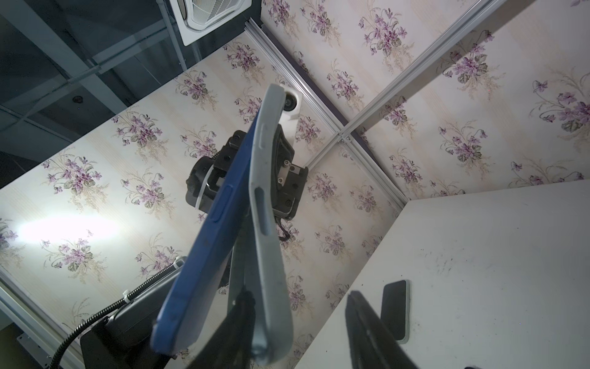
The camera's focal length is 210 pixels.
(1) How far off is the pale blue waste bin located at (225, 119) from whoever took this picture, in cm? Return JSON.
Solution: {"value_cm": null}
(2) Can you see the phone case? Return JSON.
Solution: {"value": true}
